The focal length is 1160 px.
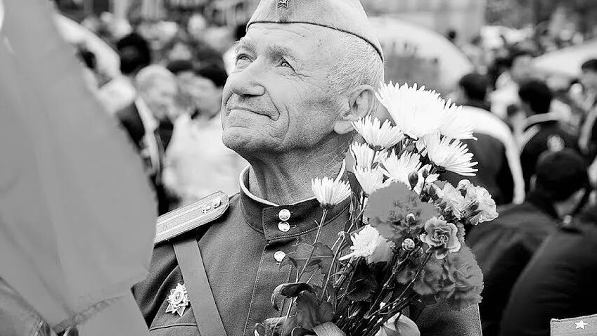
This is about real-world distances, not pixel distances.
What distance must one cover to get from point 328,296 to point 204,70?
5898 mm

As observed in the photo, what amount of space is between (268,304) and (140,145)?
630cm

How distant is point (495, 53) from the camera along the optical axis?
20742mm

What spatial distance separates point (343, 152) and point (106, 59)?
9971 mm

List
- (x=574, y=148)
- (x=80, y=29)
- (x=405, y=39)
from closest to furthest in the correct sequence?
(x=574, y=148) → (x=405, y=39) → (x=80, y=29)

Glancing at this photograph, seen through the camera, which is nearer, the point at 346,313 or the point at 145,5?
the point at 346,313

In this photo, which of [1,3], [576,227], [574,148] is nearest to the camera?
[1,3]

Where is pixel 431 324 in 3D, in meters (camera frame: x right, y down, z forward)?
(0.31, 0.36, 2.69)

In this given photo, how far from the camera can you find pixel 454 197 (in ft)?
7.71

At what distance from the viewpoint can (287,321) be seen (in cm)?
243

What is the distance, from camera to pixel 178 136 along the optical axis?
802 centimetres

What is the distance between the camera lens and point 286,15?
2.85m

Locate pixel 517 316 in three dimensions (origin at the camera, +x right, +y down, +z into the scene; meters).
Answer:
(0.97, 0.66, 5.17)

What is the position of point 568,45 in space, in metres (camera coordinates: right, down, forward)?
(5.62, -2.56, 24.15)

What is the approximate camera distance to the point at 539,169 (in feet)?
20.1

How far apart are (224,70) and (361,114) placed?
18.4 ft

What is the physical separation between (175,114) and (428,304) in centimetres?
784

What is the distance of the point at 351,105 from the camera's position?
2.87 m

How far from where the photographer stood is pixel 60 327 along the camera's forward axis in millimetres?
1936

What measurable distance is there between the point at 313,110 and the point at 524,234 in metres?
3.22

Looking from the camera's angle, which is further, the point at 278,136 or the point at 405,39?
the point at 405,39

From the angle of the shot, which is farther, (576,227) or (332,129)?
(576,227)

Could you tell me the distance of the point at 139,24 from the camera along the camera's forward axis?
23.6 m
